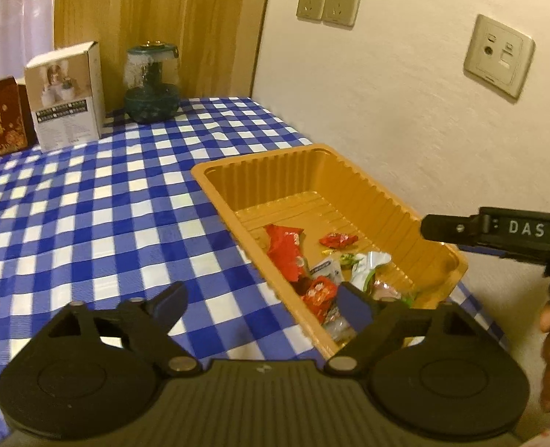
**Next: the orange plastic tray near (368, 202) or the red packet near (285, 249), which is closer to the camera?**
The red packet

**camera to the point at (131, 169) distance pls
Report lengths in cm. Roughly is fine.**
38 cm

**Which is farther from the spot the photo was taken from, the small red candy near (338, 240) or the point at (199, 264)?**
The small red candy near (338, 240)

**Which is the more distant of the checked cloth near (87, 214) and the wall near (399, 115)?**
The wall

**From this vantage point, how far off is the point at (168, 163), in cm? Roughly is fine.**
41 cm

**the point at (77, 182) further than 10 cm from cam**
Yep

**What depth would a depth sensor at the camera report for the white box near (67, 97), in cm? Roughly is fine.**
34 cm

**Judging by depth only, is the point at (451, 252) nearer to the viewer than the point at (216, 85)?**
Yep

